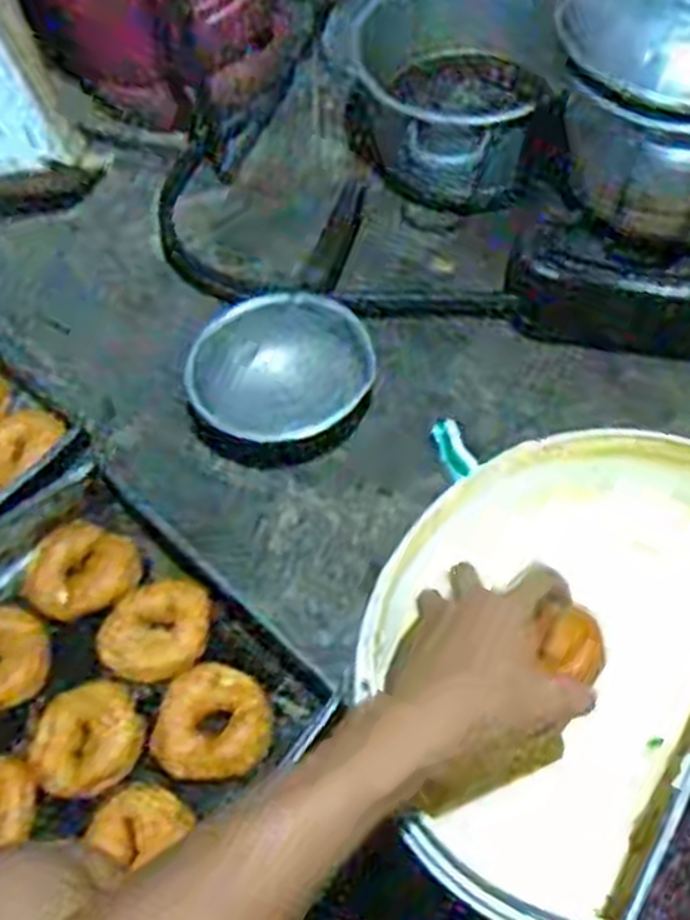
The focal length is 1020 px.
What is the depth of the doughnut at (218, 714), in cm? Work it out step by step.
Endpoints: (150, 735), (273, 735)
Real size ≈ 10.5 cm
Size in the image = 273 − 150 = 123 px
Distance from the camera = focal length × real size ÷ size in the image = 1020 × 10.5 ÷ 123 = 87.1 cm
